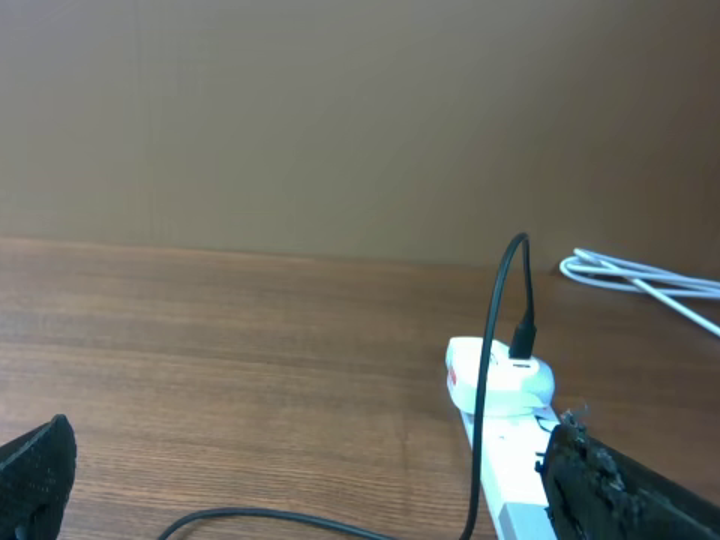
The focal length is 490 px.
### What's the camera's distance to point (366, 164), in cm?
The depth is 59.4 cm.

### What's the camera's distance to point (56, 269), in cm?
The depth is 53.5 cm.

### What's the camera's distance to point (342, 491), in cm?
The depth is 31.1 cm.

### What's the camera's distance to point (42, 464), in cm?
The depth is 7.8 cm.

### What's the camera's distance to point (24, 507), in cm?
The depth is 7.4 cm.

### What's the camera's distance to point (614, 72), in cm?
The depth is 56.5 cm.

